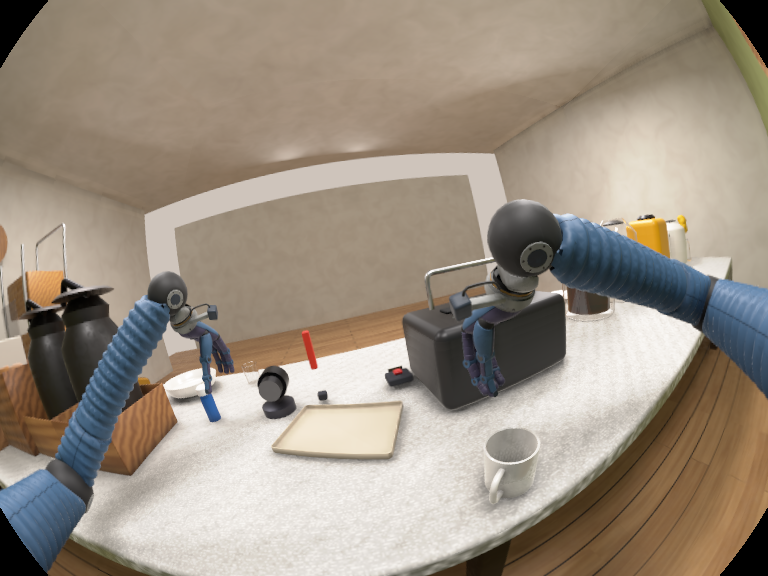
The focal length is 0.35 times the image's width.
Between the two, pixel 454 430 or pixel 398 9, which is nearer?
pixel 454 430

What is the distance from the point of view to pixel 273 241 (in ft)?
20.015

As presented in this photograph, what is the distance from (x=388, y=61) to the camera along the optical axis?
80.94 inches

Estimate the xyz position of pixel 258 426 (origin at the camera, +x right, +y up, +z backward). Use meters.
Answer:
(-0.371, -0.410, -0.655)

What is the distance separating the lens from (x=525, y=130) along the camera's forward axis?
13.039ft

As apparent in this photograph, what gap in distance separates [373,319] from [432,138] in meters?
3.915

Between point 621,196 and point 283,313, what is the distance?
282.40 inches

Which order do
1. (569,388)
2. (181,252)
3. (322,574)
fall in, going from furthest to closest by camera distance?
1. (181,252)
2. (569,388)
3. (322,574)

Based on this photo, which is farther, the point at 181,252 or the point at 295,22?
the point at 181,252

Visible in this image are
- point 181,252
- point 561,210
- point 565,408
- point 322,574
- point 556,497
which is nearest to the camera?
point 322,574

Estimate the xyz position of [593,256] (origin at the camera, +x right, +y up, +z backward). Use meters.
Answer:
(0.226, 0.034, -0.224)

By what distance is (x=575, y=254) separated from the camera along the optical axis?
22.7 centimetres

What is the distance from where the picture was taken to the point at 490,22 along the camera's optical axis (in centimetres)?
144.2

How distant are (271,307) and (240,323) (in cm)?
95.0

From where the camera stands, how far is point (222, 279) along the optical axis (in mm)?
5864

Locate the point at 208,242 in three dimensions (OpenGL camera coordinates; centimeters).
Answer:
(-448.5, 116.3, -572.6)

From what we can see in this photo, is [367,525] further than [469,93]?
No

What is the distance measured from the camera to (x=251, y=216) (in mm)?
5940

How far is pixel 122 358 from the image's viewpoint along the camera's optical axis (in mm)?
289

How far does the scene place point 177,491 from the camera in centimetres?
34.1

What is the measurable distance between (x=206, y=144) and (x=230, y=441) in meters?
3.698

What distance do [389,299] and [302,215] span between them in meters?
3.051

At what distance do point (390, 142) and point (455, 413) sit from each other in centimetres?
461.0
